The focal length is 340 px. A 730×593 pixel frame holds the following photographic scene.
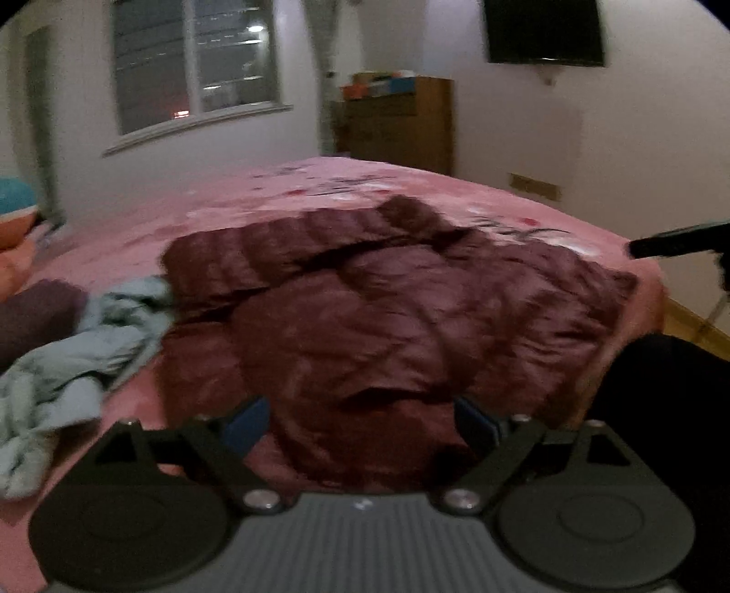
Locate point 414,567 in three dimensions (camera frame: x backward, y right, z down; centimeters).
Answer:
(-4.5, 0.8, 4.1)

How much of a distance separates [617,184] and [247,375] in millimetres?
1635

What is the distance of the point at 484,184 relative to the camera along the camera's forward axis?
186.5 cm

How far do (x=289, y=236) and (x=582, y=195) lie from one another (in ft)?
4.96

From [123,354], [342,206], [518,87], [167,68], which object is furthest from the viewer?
[167,68]

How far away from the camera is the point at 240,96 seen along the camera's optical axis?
7.126 ft

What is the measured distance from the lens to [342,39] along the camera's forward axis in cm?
212.5

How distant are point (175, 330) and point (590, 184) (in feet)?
5.61

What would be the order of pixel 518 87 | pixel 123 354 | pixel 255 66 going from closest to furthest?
1. pixel 123 354
2. pixel 518 87
3. pixel 255 66

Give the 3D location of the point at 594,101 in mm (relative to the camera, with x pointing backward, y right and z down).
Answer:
(-1020, 1030, -994)

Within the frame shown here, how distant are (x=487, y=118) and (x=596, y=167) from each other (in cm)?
72.8

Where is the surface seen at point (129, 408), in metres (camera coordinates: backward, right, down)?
(-0.304, -0.263, 0.097)

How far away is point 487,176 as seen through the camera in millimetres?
1825

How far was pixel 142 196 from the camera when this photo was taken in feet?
6.66

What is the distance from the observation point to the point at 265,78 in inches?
86.08

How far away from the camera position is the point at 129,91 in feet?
5.40

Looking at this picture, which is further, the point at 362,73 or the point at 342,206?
the point at 362,73

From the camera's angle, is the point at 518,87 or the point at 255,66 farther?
the point at 255,66

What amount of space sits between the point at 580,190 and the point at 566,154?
190 millimetres

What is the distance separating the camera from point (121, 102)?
1.65 meters

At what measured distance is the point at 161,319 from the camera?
420 mm

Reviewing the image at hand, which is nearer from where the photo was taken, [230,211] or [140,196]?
[230,211]

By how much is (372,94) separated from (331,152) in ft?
2.39
